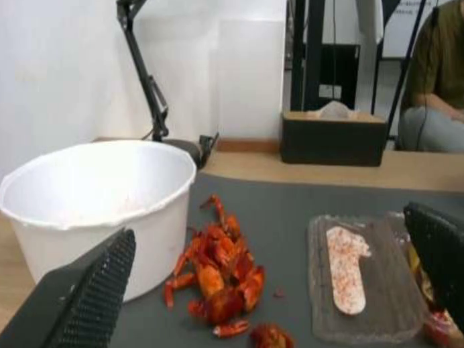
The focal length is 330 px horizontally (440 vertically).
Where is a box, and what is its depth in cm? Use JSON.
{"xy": [321, 141], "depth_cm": 72.6}
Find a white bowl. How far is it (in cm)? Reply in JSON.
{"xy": [66, 199], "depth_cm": 46.5}
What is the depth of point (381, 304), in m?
0.369
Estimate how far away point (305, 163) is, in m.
0.743
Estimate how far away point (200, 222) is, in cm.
52.1
